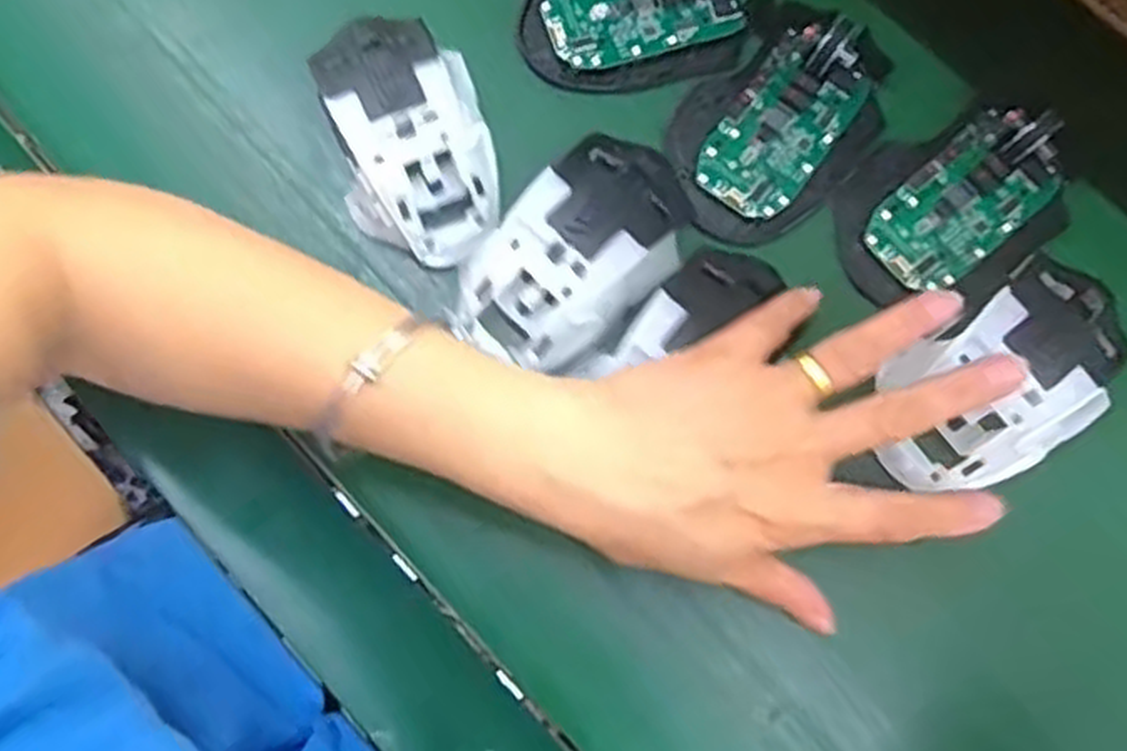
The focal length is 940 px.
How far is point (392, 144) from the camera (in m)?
0.388
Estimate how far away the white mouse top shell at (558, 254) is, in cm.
38.6
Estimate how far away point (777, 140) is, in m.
0.395
